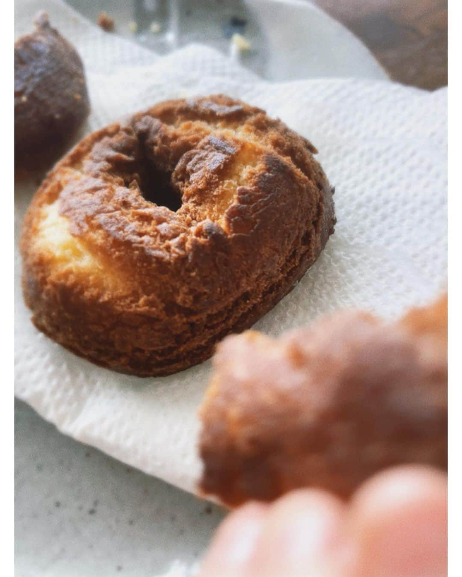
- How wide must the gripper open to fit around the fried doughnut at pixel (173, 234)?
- 8.4 centimeters
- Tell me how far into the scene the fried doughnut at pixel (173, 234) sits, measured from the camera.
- 23.3 centimeters
